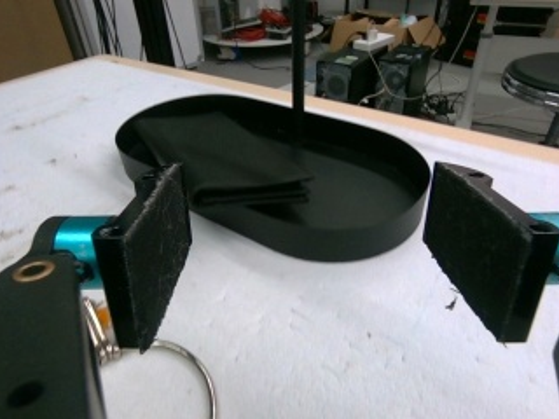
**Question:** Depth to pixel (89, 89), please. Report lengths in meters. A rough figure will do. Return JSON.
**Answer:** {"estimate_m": 0.55}

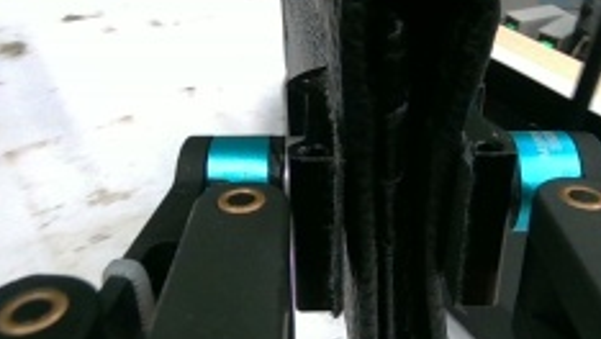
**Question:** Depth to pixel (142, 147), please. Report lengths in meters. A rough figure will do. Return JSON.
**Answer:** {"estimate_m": 0.34}

